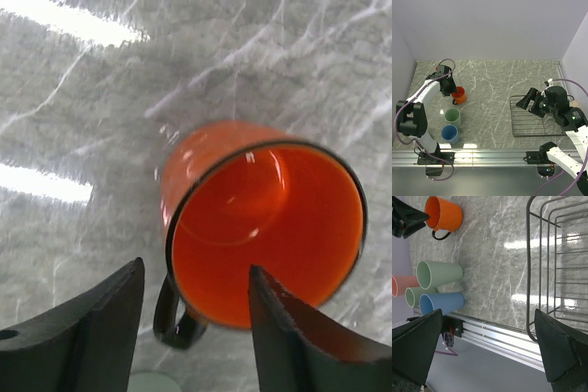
Looking down the gripper's axis, how far ahead of the tips is the orange mug @ (x=268, y=225)? I need it in centimetres. Number only.
Answer:
7.2
I need to center on the orange mug @ (x=268, y=225). Shift left or right?
Answer:
right
